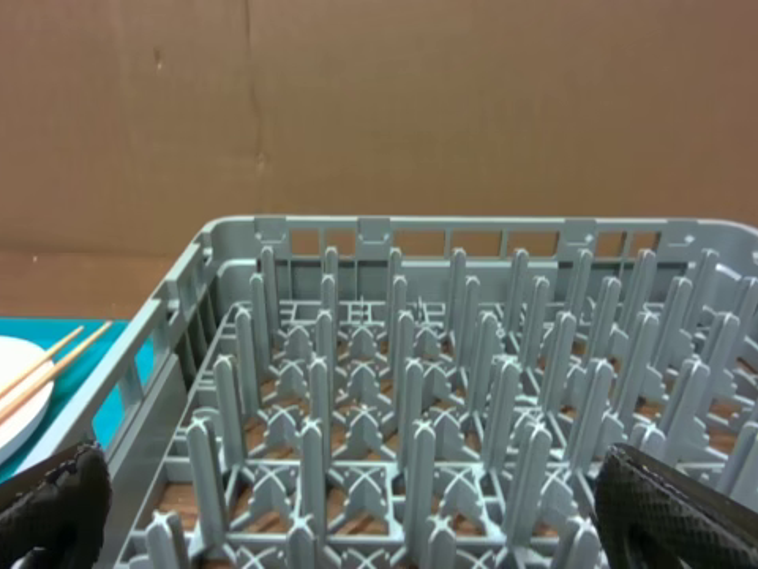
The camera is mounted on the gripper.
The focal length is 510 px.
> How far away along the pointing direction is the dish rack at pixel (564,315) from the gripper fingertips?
23.0 centimetres
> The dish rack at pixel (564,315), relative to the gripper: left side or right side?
Right
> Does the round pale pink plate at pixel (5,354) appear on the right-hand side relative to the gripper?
No
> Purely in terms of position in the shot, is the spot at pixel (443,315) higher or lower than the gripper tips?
Higher
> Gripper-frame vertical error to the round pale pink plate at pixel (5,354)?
Down 14.5 centimetres
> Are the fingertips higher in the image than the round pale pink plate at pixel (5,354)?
No
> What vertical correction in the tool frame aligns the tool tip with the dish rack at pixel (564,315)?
Down 9.0 centimetres
